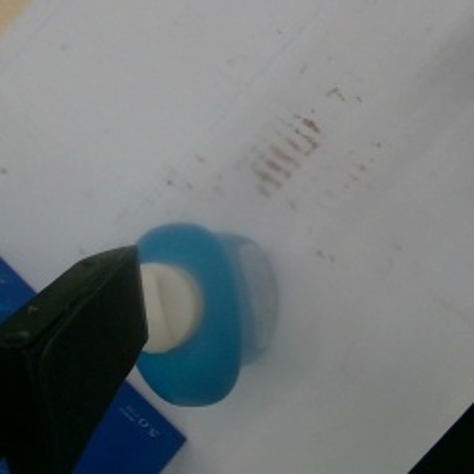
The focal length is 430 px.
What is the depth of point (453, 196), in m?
0.337
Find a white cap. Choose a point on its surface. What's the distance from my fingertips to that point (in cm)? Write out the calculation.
Where the fingertips would meet: pixel (323, 265), depth: about 11.4 cm
White cap: pixel (170, 289), depth: about 15.2 cm
Forward = object depth - fingertip depth = 15.2 - 11.4 = 3.8 cm
Right of the fingertips: about -5.1 cm
Down from the fingertips: about 1.1 cm
Straight-line distance = sqrt(forward^2 + right^2 + down^2) = sqrt(3.8^2 + (-5.1)^2 + 1.1^2) = 6.5 cm
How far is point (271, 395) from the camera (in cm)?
33.8
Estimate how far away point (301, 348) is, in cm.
33.9
